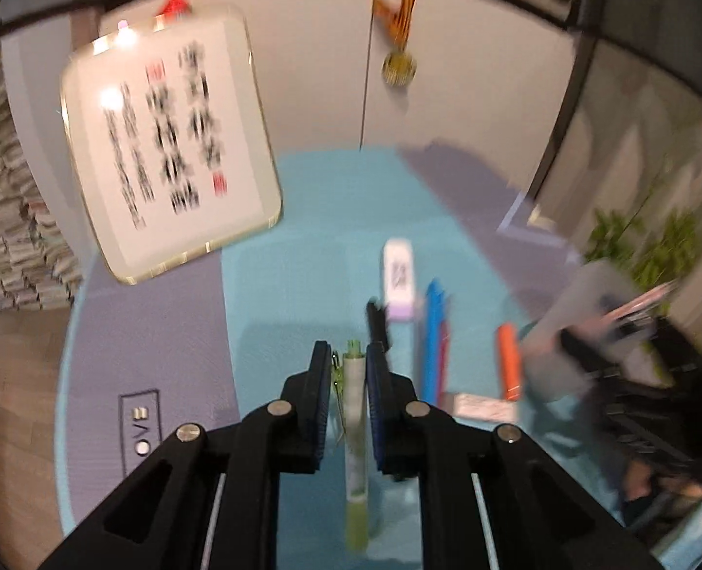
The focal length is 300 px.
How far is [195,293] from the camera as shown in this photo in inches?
9.33

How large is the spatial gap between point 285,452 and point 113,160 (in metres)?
0.28

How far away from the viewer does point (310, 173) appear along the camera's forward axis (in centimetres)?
36.8

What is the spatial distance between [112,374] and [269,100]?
0.51 metres

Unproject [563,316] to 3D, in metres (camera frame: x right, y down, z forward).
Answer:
(0.148, 0.023, 0.170)

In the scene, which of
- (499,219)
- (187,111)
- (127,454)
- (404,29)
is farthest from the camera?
(404,29)

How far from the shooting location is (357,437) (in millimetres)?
110

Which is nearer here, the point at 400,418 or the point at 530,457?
the point at 530,457

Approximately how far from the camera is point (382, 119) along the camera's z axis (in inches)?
21.47

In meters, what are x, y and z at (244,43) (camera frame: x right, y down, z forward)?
(-0.103, -0.231, 0.203)

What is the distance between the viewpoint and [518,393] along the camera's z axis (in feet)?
0.62

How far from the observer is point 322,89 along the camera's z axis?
1.552ft

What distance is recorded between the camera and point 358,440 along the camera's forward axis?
0.361 ft

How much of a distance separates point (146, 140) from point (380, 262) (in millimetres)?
248

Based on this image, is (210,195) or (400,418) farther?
(210,195)

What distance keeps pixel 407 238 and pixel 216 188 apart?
0.635 feet

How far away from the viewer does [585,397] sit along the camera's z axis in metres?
0.19

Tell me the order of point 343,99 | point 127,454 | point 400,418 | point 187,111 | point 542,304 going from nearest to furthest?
point 400,418 < point 127,454 < point 187,111 < point 542,304 < point 343,99

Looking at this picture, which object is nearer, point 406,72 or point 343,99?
point 406,72

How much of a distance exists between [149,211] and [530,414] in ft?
1.20

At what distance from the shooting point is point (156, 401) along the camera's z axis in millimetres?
173

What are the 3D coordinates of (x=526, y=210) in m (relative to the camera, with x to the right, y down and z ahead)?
(0.242, -0.101, 0.352)

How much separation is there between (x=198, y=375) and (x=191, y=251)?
0.12 metres
